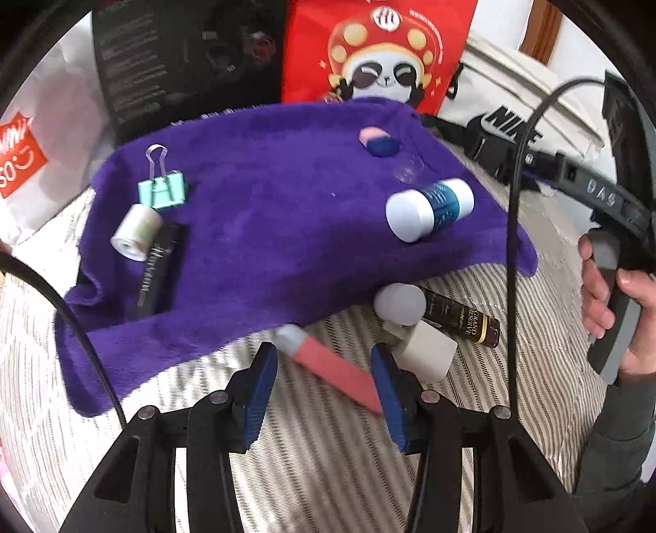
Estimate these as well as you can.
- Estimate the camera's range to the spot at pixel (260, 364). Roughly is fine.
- About 10 cm from the camera.
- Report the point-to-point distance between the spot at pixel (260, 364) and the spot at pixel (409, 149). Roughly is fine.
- Approximately 27 cm.
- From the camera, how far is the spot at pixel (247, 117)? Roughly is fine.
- Looks like 20 cm.
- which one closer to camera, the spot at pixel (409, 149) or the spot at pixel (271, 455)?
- The spot at pixel (271, 455) is closest.
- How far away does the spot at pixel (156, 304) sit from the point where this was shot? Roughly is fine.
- Estimated at 12 cm.
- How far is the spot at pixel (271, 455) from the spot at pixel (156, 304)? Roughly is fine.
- About 11 cm, straight-line.
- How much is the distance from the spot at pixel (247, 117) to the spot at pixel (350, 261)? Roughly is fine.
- Estimated: 20 cm.
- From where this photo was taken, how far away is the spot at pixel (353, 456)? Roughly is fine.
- Looks like 11 cm.
